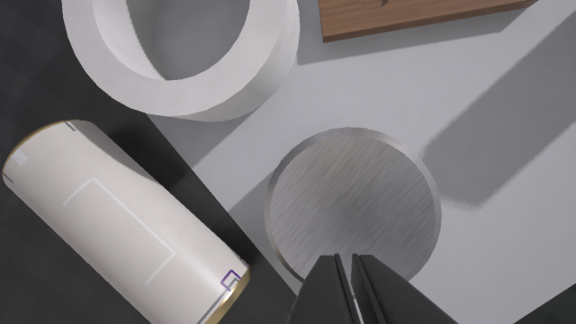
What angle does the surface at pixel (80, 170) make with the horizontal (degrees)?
40°
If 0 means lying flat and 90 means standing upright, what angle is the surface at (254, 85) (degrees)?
90°
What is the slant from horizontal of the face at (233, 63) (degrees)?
0°
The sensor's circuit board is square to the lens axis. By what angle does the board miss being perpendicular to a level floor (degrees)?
81°
